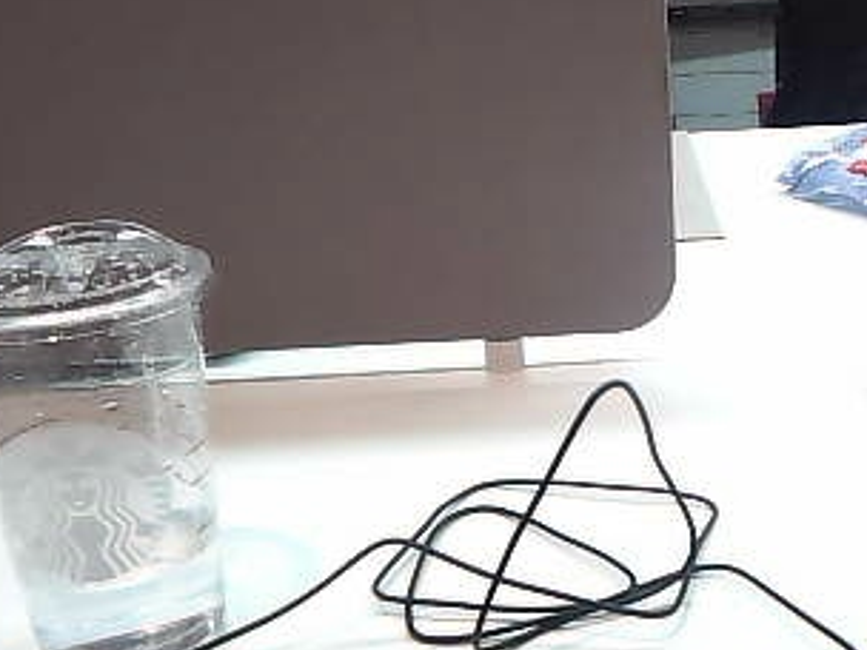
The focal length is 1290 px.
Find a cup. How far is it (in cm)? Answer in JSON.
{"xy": [67, 337], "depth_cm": 41.7}
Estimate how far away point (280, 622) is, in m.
0.504
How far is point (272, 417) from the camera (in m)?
0.706
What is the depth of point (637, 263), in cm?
73.3
